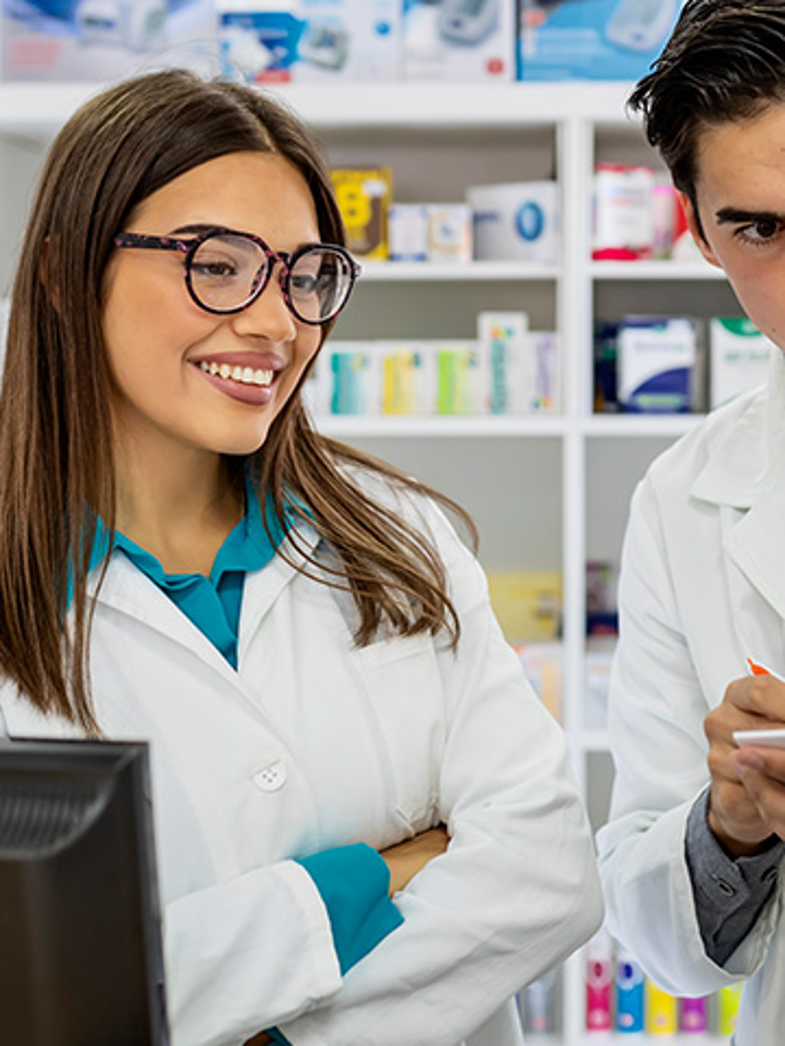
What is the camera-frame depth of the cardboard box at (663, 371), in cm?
324.6
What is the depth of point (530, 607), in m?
3.459
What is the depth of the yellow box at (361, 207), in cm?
327.7
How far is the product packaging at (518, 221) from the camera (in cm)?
330.5
